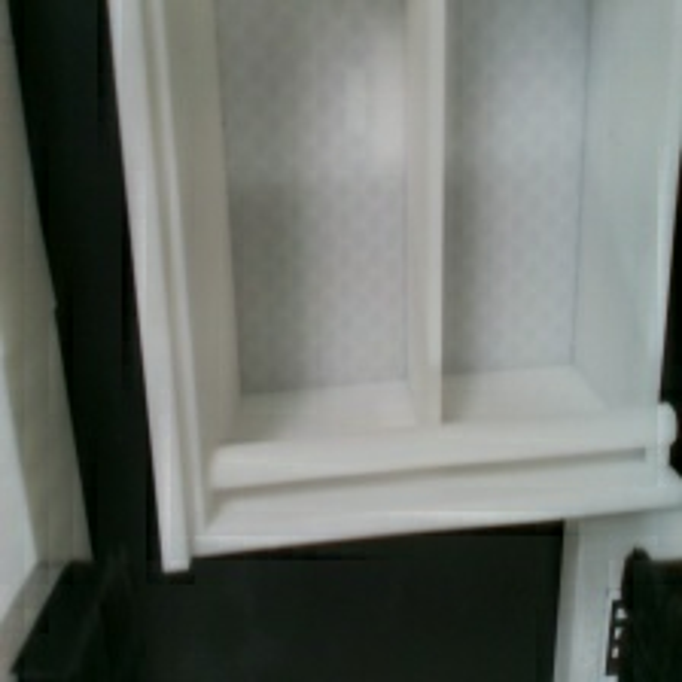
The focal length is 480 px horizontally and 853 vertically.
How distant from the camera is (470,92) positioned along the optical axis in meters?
0.16

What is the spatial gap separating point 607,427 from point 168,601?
160 mm

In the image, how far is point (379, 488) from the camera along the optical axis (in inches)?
5.07

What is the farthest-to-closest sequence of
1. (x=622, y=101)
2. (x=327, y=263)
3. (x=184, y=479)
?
(x=327, y=263) > (x=622, y=101) > (x=184, y=479)

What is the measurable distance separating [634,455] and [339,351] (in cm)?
9.3

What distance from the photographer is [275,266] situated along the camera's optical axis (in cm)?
16.9

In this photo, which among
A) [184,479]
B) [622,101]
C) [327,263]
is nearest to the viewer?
[184,479]

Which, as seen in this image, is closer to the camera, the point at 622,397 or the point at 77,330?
the point at 622,397

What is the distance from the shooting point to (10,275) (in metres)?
0.15

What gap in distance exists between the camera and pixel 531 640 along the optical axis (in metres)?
0.20

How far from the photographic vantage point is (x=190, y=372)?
0.12 m

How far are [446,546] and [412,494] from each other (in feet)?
0.24

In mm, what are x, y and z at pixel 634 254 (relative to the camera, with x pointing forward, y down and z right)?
(139, -13, 83)

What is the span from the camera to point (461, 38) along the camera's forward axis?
15.9 centimetres

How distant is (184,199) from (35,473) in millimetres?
86

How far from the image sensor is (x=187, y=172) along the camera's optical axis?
12.0cm

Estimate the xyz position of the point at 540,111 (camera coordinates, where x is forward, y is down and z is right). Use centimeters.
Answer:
(16.3, -4.3, 6.6)

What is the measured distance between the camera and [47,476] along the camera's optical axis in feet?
0.53

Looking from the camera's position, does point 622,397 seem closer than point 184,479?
No

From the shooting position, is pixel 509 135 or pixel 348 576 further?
pixel 348 576

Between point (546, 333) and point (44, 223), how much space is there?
179mm

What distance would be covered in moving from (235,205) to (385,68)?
5.7cm

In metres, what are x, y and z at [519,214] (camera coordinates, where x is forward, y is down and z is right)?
(0.169, -0.024, 0.061)
